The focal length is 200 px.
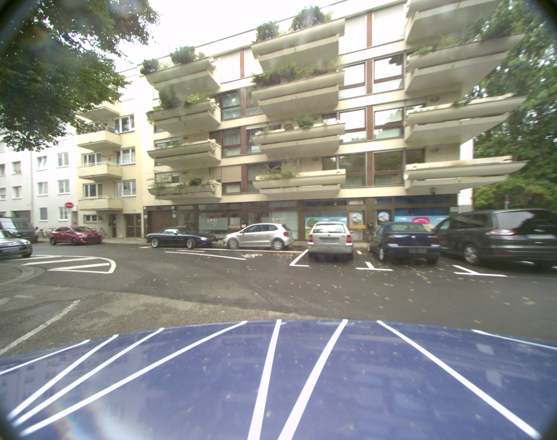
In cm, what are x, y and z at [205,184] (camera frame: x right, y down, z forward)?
(-510, -255, 1339)

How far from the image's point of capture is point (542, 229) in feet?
16.3

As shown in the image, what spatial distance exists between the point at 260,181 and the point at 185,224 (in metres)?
8.92

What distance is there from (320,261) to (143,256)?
8595 mm

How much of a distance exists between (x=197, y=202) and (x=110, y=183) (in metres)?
9.63

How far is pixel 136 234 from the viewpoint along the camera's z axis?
17577mm

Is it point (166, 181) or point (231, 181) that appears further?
point (166, 181)

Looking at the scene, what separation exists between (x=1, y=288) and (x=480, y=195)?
36503mm

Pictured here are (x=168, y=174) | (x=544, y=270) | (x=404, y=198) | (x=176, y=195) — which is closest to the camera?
(x=544, y=270)

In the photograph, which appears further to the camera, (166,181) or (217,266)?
(166,181)

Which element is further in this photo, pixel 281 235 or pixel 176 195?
pixel 176 195

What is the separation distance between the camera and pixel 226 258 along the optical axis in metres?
8.79

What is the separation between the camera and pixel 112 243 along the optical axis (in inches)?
631

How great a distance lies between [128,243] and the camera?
50.9ft

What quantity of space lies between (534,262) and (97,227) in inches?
1077

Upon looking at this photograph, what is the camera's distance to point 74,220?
2009cm

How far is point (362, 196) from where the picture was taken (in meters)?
11.8

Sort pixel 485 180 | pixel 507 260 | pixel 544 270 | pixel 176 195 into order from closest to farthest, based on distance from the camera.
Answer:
pixel 507 260 → pixel 544 270 → pixel 485 180 → pixel 176 195

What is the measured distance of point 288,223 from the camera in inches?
528

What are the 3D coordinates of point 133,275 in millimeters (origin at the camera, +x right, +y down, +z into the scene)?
(-4714, 1707, 6307)

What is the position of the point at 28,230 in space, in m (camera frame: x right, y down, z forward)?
(-22.19, 0.72, 17.30)

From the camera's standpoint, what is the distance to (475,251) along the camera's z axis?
5.93 m

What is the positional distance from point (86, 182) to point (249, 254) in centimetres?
1994
